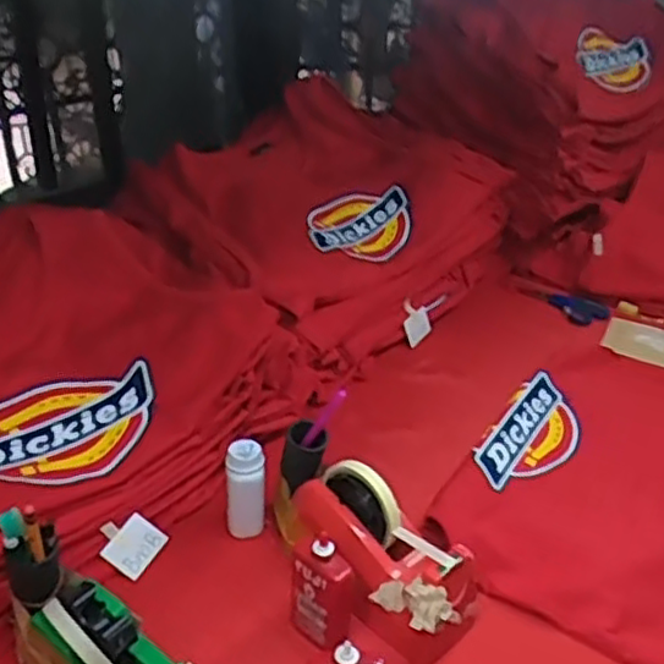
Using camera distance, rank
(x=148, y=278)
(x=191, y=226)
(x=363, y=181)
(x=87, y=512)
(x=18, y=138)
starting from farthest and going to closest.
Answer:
(x=18, y=138) > (x=363, y=181) > (x=191, y=226) > (x=148, y=278) > (x=87, y=512)

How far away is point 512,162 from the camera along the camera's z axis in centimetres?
117.6

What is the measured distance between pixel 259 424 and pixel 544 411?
0.361 meters

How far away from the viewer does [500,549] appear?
0.773 m

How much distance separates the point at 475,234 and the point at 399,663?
70.4 centimetres

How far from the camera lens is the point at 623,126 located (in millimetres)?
1270

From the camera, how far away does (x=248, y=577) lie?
79.1cm

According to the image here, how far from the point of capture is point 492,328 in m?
1.175

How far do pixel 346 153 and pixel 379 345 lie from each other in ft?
1.061

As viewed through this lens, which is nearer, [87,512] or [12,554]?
[12,554]

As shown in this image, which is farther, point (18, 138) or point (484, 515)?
point (18, 138)

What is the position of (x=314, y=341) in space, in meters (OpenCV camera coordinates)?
(-0.021, 0.012, 0.964)

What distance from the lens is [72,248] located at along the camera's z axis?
0.932m

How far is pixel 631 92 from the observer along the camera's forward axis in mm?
1211

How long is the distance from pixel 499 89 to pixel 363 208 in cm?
26.0

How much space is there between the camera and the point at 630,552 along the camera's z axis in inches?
30.91

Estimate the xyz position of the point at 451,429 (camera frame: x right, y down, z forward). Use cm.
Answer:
(15.2, 12.4, 99.7)

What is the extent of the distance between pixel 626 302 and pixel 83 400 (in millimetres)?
835

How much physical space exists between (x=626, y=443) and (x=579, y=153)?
465 mm

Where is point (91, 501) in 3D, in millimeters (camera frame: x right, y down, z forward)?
(-226, 160, 756)

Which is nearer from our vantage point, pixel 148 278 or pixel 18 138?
pixel 148 278

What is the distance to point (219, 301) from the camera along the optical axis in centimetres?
85.2

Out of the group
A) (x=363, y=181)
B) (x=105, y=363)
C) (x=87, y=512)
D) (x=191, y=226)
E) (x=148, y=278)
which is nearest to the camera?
(x=87, y=512)
